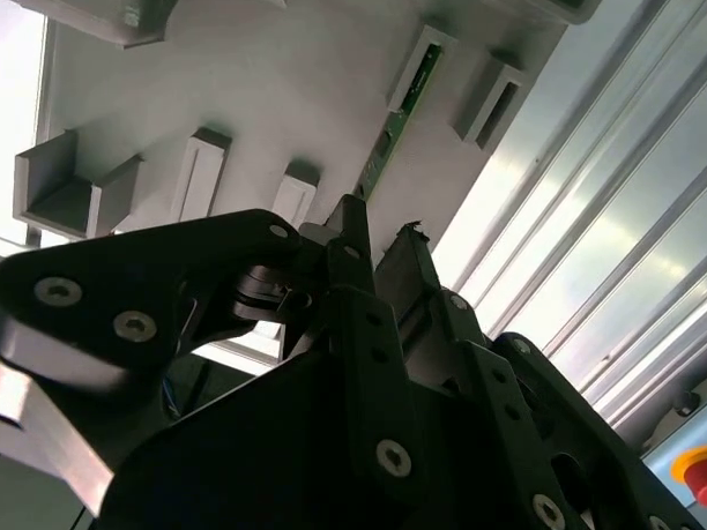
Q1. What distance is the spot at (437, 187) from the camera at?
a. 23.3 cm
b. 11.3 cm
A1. a

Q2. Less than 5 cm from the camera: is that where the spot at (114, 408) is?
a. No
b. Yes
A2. a

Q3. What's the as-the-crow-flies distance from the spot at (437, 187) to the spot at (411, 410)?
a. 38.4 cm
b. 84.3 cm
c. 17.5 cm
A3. c

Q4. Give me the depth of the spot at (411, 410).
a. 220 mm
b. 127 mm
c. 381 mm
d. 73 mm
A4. d

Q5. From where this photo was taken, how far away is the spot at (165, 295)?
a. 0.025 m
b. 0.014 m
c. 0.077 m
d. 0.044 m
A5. c

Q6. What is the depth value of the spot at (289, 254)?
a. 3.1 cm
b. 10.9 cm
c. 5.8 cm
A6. b

